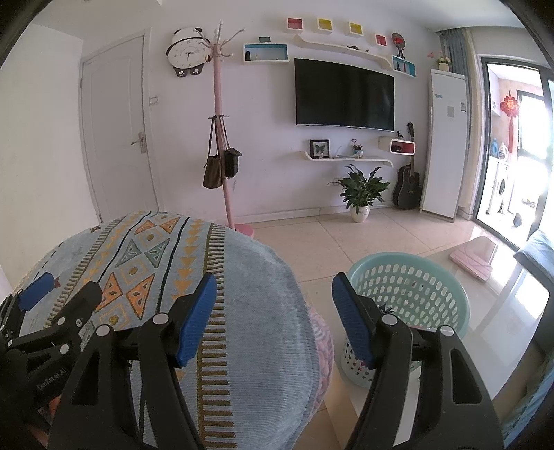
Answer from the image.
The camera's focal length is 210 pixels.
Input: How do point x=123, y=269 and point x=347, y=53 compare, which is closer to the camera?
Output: Between point x=123, y=269 and point x=347, y=53, the one more in the foreground is point x=123, y=269.
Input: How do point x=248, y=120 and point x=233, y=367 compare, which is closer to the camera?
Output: Between point x=248, y=120 and point x=233, y=367, the one more in the foreground is point x=233, y=367.
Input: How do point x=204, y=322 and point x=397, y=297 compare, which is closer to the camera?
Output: Between point x=204, y=322 and point x=397, y=297, the one more in the foreground is point x=204, y=322.
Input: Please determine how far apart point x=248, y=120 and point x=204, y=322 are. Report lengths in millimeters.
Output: The straight-line distance between point x=248, y=120 and point x=204, y=322 is 1772 mm.
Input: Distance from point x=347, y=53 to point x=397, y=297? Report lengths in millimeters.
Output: The estimated distance from point x=347, y=53 to point x=397, y=297 is 2046 mm.
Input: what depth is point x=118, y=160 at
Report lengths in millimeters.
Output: Judging by eye, point x=118, y=160 is 1509 mm from the camera.
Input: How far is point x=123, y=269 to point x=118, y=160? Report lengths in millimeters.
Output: Taking depth into account, point x=123, y=269 and point x=118, y=160 are 1869 mm apart.
